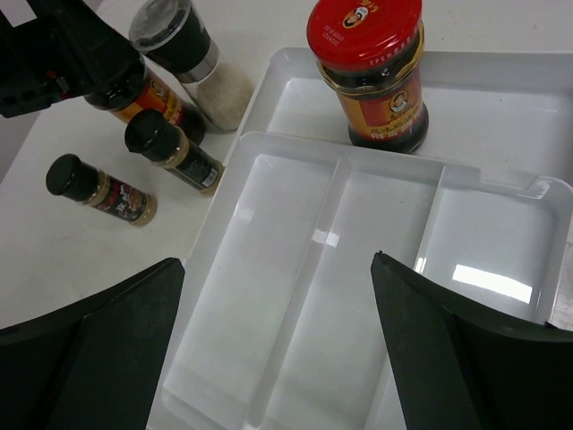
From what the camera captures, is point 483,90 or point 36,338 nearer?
point 36,338

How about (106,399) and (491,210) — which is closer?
(106,399)

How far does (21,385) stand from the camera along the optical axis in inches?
2.42

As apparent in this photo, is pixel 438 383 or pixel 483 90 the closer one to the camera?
pixel 438 383

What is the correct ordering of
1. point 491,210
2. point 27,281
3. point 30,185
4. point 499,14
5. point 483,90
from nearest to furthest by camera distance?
point 491,210 → point 483,90 → point 499,14 → point 27,281 → point 30,185

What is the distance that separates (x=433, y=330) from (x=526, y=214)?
220 millimetres

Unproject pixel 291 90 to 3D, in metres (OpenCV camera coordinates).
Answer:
(0.003, -0.137, 0.379)

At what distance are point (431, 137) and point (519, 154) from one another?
0.068 metres

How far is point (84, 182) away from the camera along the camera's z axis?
12.74 inches

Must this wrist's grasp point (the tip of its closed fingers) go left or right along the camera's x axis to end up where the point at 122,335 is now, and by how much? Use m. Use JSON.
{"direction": "left", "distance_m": 0.041}

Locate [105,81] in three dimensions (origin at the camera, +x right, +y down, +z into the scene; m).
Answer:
(-0.135, -0.101, 0.257)

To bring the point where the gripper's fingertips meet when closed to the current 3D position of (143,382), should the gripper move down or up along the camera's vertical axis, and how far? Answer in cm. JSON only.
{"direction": "down", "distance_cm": 3.3}

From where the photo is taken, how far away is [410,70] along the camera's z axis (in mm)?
213

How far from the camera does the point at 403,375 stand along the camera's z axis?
0.363ft

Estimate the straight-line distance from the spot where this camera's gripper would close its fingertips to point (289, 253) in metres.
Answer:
0.169

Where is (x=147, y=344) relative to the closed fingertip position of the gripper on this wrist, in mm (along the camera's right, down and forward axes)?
(-41, 22, -36)

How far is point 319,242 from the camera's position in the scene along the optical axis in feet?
0.988

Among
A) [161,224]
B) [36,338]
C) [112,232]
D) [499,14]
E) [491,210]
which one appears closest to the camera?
[36,338]

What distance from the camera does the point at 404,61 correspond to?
0.670 ft

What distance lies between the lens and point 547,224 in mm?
246

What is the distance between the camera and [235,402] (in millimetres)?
294

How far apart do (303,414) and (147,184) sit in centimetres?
30.4

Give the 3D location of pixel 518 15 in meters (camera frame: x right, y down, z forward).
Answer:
(0.205, -0.180, 0.310)

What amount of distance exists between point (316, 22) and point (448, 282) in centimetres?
20.1

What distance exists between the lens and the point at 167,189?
0.405m

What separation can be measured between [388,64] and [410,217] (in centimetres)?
13.0

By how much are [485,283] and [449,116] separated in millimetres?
145
